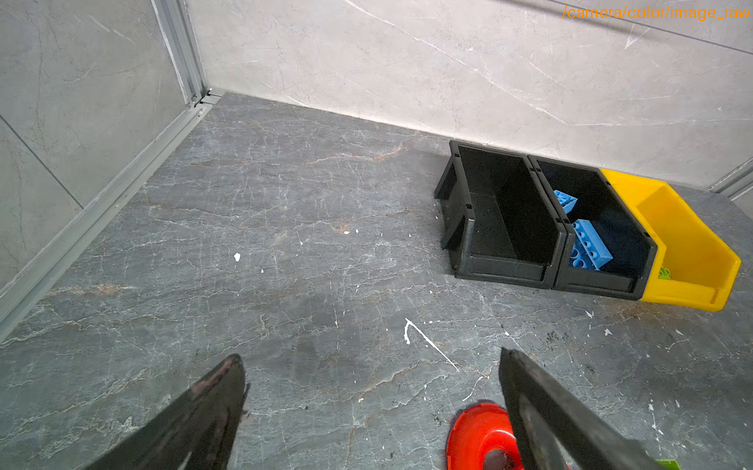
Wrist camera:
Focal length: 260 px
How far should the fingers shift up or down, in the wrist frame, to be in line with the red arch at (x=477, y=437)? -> Down by 6.6 inches.
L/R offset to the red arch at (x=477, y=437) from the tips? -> Right by 3.4 inches.
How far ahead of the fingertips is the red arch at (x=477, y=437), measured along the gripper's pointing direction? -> 2.4 inches.
